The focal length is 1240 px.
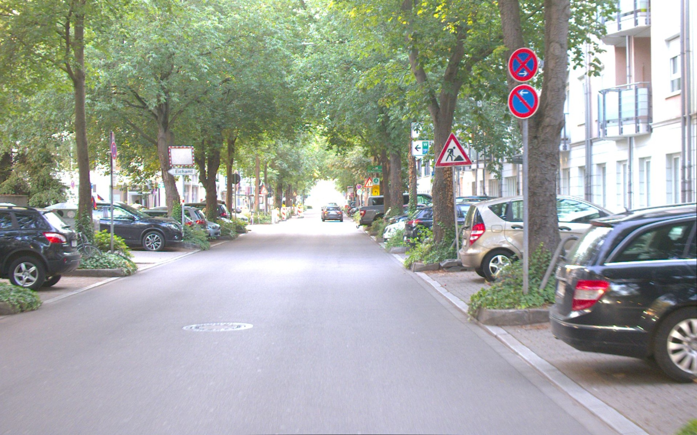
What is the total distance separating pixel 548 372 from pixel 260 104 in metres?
45.0

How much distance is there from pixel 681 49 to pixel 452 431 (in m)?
25.6

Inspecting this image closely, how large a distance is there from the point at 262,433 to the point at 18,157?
52892mm

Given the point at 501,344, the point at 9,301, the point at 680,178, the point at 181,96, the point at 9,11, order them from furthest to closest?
the point at 181,96, the point at 680,178, the point at 9,11, the point at 9,301, the point at 501,344

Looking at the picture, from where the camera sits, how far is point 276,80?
5385cm

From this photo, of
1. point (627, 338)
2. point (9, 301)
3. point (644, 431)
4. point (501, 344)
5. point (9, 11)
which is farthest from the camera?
point (9, 11)

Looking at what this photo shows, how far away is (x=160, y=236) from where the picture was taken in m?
42.3

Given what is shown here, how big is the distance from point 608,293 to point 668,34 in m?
23.9

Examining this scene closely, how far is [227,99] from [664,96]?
2360 cm

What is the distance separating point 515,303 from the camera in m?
15.2

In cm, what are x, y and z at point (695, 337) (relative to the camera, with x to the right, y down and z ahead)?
(281, 100, 1001)

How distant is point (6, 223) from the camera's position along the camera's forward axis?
2309cm

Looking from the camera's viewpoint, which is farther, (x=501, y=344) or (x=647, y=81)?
(x=647, y=81)

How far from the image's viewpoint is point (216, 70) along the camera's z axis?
43.6 meters

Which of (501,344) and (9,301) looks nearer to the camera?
(501,344)

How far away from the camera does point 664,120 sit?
32916 millimetres

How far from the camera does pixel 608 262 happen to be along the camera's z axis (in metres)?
10.2

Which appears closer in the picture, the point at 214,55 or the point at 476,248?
the point at 476,248

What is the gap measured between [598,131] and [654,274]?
3165 centimetres

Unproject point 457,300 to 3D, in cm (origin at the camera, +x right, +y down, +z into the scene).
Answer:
(167, 130, 1872)

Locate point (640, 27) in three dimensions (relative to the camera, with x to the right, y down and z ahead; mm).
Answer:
(8157, -5101, 34436)

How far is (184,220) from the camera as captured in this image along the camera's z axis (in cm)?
4263

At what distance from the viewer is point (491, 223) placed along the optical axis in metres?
23.1
